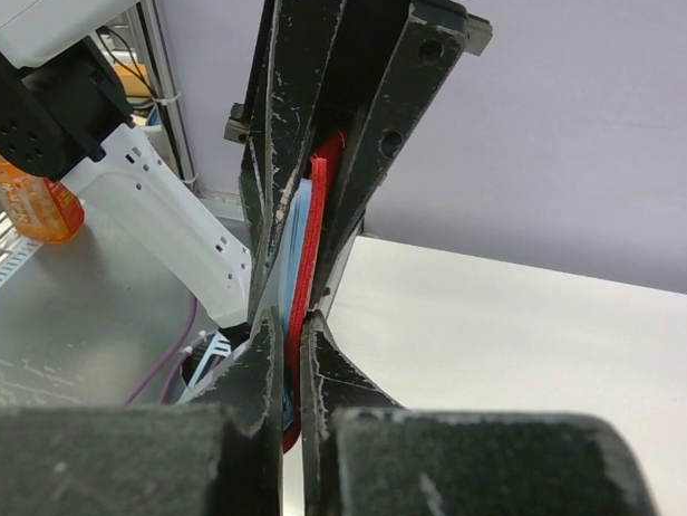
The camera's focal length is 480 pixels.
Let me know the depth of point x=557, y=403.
55.1 cm

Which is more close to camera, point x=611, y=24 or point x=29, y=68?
point x=29, y=68

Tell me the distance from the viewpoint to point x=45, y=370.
55.6 cm

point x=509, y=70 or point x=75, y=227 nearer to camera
point x=509, y=70

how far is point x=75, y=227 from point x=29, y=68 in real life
46.7 cm

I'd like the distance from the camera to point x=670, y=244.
67.3 cm

